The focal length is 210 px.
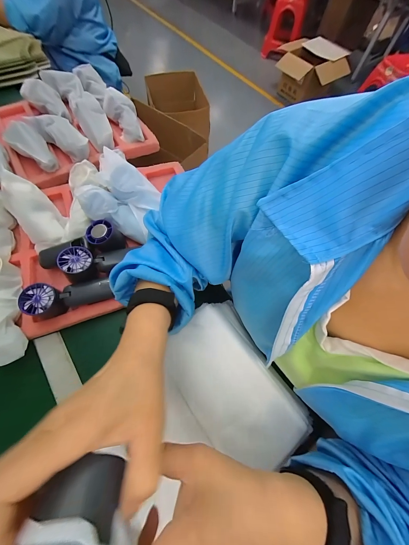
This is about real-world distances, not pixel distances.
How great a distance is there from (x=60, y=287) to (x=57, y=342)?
0.336ft

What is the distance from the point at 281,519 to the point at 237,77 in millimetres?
2946

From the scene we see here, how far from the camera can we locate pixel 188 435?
308 millimetres

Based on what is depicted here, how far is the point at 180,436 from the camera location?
0.31 m

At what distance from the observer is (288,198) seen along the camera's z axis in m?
0.17

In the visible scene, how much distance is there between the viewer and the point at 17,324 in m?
0.36

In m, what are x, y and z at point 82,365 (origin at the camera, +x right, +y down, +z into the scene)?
(-0.211, 0.160, 0.367)

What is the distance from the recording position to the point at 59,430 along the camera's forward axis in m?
0.13

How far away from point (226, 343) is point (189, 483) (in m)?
0.19

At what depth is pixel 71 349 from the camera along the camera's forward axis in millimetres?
375

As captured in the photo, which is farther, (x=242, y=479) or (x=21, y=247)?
(x=21, y=247)

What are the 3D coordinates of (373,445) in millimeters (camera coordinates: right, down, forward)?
(165, 169, 210)

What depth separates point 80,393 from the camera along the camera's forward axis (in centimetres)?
15.9

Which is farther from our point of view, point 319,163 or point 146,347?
point 146,347

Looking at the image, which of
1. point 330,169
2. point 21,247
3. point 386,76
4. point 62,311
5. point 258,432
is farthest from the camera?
point 386,76

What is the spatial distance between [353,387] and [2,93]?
3.609 feet

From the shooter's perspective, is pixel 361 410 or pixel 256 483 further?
pixel 361 410

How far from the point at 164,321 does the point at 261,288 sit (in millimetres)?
117

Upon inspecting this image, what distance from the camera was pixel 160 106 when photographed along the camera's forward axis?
4.315 feet

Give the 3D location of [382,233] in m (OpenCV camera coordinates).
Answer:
(0.117, -0.026, 0.140)

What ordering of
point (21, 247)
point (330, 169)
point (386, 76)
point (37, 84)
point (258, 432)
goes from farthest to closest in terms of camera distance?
point (386, 76)
point (37, 84)
point (21, 247)
point (258, 432)
point (330, 169)

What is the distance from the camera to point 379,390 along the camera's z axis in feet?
0.59

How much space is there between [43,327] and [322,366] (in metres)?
0.42
